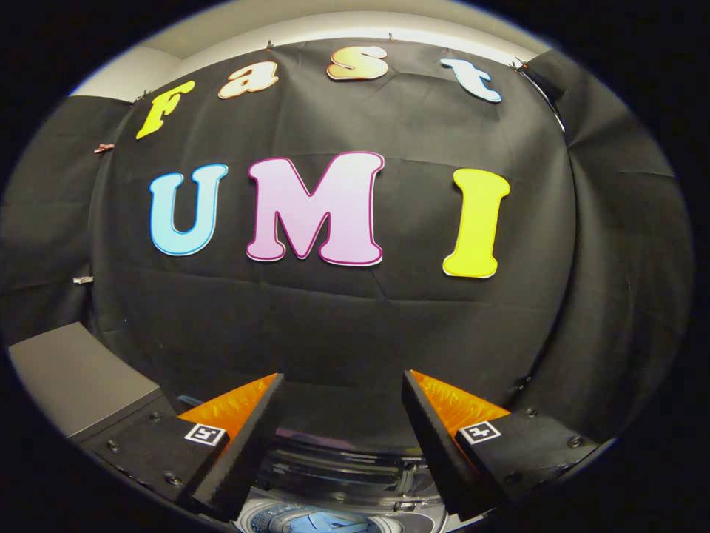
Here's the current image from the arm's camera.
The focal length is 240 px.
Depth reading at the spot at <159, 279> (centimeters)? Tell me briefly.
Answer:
That's 61.1 centimetres.
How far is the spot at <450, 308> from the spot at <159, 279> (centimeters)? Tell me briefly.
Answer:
Looks like 88.4 centimetres.
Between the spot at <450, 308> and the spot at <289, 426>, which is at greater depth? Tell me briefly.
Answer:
The spot at <289, 426> is the more distant one.
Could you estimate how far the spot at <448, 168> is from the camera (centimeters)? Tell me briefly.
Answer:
Somewhere near 51.3 centimetres.
